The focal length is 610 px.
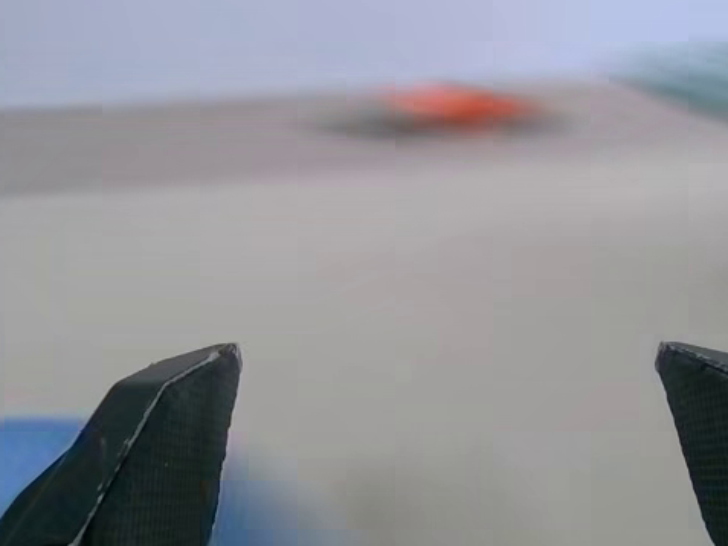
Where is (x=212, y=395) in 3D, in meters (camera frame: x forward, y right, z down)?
(0.090, -0.022, 0.018)

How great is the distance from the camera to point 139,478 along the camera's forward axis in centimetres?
6.6

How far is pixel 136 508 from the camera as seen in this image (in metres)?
0.065

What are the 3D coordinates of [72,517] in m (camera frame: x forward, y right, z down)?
(0.058, -0.028, 0.024)

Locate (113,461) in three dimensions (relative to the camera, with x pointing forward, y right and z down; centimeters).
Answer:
(6.3, -2.6, 2.0)

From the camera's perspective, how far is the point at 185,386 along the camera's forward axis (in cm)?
8.0

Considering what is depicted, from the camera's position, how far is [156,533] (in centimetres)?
6.8

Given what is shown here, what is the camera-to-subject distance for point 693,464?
0.282 feet

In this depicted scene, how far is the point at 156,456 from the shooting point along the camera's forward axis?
70mm

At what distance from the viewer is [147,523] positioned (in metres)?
0.066

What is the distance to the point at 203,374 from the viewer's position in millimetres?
87

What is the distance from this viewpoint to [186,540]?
0.076 meters
